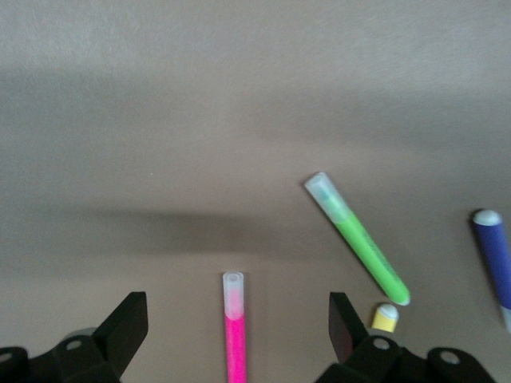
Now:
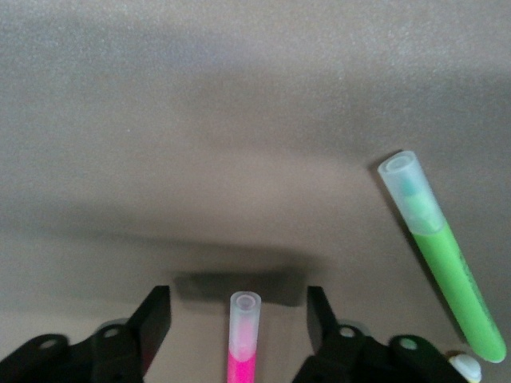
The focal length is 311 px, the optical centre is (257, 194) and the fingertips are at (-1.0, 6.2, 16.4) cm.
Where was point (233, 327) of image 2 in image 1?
[226, 295]
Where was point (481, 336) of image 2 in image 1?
[389, 286]
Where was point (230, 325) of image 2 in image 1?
[224, 293]
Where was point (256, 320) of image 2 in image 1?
[241, 288]
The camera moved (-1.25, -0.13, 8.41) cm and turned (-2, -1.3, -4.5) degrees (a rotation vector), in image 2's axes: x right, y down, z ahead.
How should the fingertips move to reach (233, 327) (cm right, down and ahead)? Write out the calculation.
In image 1: (226, 295)
Lens distortion: small
Without the rotation = (226, 295) rotated by (2, 1.3, 4.5) degrees = (226, 281)
Disparity in y = 281 − 327 = -46 px
Pixels from centre = 281 − 194 = 87 px
Depth = (focal length × move down − pixels from centre × move ahead) / disparity = (311 × (-0.13) − 87 × 8.41) / (-46) = (-40.43 − 731.67) / (-46) = -772.1 / (-46) = 16.8 cm
Right of the camera = (x − centre x) × depth / focal length = (233 − 257) × 16.8 / 311 = -1.3 cm
Down from the camera = (y − centre y) × depth / focal length = (327 − 194) × 16.8 / 311 = 7.2 cm
From the fingertips = (right, down, depth) − fingertips = (-1.3, 7.2, 16.8) − (-1.0, 6.2, 16.4) = (-0.3, 1.0, 0.4) cm
Between the fingers? maybe
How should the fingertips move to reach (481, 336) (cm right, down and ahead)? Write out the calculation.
In image 1: (389, 286)
Lens distortion: small
Without the rotation = (389, 286) rotated by (2, 1.3, 4.5) degrees = (389, 285)
Disparity in x = 389 − 481 = -92 px
Pixels from centre = 389 − 257 = 132 px
Depth = (focal length × move right − pixels from centre × move ahead) / disparity = (311 × (-1.25) − 132 × 8.41) / (-92) = (-388.75 − 1110.12) / (-92) = -1498.87 / (-92) = 16.3 cm
Right of the camera ≈ 11.9 cm
Down from the camera ≈ 7.5 cm
From the fingertips = (right, down, depth) − fingertips = (11.9, 7.5, 16.3) − (-1.0, 6.2, 16.4) = (12.9, 1.3, -0.1) cm
Between the fingers? no
